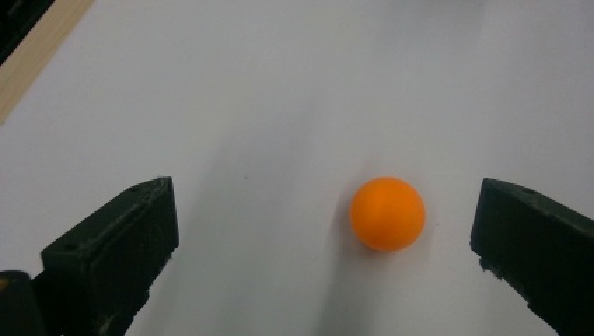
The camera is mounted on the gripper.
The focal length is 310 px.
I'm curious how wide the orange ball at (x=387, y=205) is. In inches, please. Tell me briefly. Somewhere near 1.5 in.
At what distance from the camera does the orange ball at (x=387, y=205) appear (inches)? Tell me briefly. Roughly 6.1 in.
